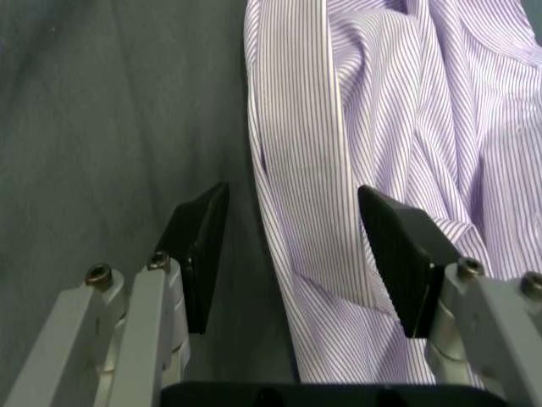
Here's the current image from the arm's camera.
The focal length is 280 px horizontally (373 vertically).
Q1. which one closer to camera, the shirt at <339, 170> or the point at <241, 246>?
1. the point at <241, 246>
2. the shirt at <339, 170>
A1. 2

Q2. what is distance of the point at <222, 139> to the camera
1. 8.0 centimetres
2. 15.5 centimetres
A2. 2

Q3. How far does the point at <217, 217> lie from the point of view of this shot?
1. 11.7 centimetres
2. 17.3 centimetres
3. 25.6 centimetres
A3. 1

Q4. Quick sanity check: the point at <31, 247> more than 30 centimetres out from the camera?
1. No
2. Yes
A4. 1

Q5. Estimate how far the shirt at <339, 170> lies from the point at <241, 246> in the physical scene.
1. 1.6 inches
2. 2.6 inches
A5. 2

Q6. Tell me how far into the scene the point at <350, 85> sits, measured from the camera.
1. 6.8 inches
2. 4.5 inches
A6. 1

